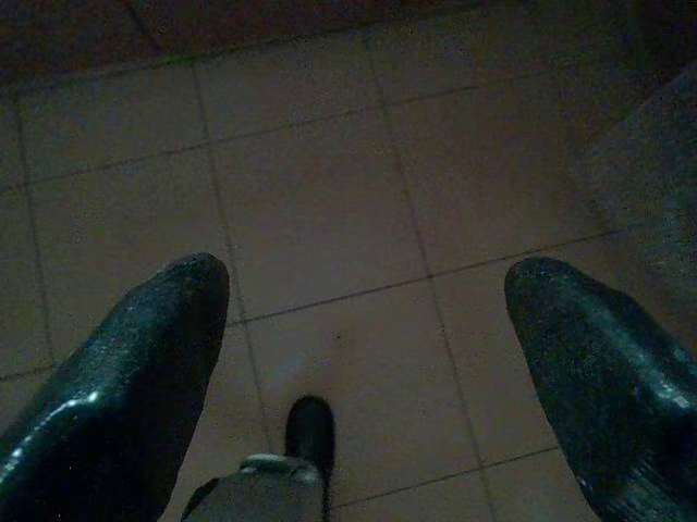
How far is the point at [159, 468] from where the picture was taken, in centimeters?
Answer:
Estimated at 7.1 centimeters.
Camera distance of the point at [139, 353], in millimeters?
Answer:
Its depth is about 61 millimeters.
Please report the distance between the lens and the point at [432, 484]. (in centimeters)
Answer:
That's 65.7 centimeters.
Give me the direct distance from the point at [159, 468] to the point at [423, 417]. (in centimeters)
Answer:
Approximately 65.3 centimeters.
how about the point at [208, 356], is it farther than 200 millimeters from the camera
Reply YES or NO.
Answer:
NO
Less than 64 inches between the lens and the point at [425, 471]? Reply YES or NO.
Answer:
YES
